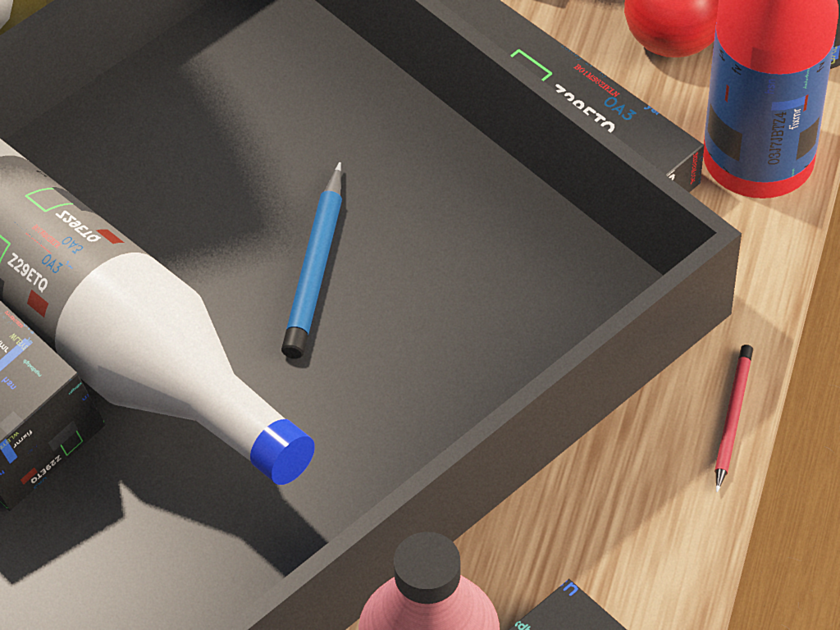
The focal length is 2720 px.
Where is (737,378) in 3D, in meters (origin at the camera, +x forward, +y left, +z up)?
(1.520, -0.177, -0.035)

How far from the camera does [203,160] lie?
1.62 metres

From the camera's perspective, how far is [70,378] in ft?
4.73

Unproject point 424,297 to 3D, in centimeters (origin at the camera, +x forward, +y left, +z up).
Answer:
(156.2, -0.3, 1.0)

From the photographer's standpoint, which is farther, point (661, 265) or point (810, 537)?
point (810, 537)

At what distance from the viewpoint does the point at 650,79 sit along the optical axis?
1661 mm

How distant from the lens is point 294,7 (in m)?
1.70

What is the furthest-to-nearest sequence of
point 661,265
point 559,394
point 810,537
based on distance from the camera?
point 810,537, point 661,265, point 559,394

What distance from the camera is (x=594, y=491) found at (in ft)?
4.87

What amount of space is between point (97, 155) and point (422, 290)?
220 millimetres

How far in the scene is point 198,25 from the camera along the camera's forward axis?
1.69m

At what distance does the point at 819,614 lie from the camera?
217.1 cm

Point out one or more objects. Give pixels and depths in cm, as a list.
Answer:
- bottle (127, 321): 144.2 cm

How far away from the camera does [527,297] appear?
61.44 inches

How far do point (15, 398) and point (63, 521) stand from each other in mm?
78

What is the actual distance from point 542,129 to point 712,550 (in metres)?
0.27

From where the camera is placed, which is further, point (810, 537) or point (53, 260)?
point (810, 537)

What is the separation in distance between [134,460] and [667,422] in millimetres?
295
